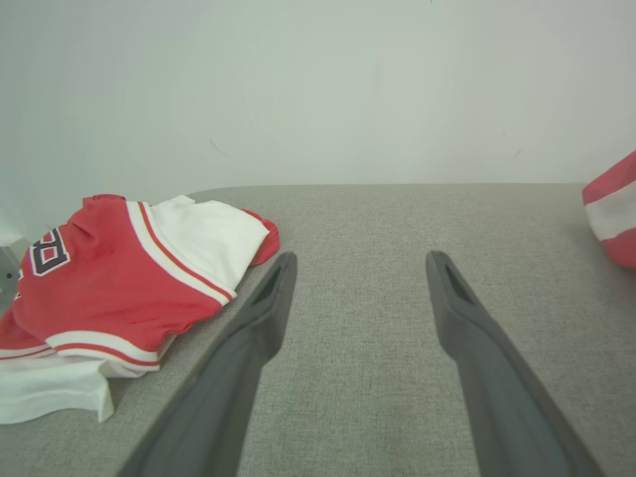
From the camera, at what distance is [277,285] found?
93mm

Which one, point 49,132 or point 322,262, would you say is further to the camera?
point 49,132

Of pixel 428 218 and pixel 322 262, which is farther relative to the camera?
pixel 428 218

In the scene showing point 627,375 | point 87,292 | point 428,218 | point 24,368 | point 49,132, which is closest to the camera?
point 627,375

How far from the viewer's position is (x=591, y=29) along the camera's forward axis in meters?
0.466

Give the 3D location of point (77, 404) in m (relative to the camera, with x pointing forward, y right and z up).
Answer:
(0.213, -0.157, -0.109)

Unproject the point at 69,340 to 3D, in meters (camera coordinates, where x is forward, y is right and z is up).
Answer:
(0.230, -0.171, -0.071)

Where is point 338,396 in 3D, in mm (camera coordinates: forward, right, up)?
(194, 13, -100)

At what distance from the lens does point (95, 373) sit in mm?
203

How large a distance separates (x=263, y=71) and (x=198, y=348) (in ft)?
1.712

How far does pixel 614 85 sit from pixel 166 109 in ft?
2.728

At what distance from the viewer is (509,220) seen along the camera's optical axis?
32.9cm

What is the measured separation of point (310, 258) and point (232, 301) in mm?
82

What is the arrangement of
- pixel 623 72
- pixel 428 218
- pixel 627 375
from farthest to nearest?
pixel 623 72 → pixel 428 218 → pixel 627 375

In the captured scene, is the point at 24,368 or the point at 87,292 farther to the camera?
the point at 87,292

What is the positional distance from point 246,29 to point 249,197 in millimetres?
312

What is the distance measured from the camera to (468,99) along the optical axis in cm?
55.2

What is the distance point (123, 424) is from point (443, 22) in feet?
2.141

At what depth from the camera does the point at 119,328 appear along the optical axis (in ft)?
0.750

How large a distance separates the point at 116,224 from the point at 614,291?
0.446 metres

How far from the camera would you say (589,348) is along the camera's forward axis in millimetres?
190

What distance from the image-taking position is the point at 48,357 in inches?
9.38

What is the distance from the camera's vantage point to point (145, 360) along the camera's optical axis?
219 millimetres
